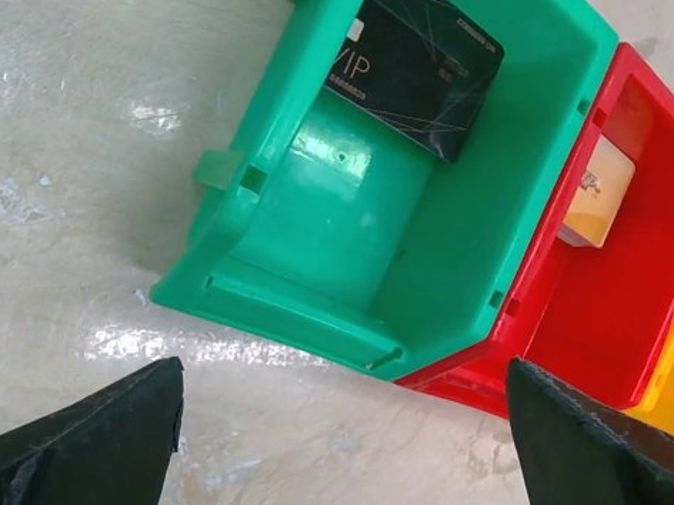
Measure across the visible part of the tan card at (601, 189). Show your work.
Actual size ≈ 5.9 cm
Edges: (577, 246), (619, 150)
Size in the image = √((619 - 577)² + (246 - 150)²) = 105 px
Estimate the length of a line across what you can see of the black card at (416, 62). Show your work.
Actual size ≈ 6.2 cm
Edges: (379, 121), (454, 5)
Size in the image = √((454 - 379)² + (121 - 5)²) = 138 px
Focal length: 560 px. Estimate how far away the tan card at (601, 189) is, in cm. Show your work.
Depth = focal length · actual size / size in the image = 560 · 5.9 / 105 = 31.5 cm
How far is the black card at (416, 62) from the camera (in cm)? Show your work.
Depth = focal length · actual size / size in the image = 560 · 6.2 / 138 = 25.2 cm
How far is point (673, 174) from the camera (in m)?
0.308
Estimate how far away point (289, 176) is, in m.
0.251
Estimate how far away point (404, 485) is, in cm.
33.2
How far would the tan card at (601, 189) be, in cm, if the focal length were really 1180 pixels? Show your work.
Depth = focal length · actual size / size in the image = 1180 · 5.9 / 105 = 66.3 cm
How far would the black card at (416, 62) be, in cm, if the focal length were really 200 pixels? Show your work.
Depth = focal length · actual size / size in the image = 200 · 6.2 / 138 = 9.0 cm
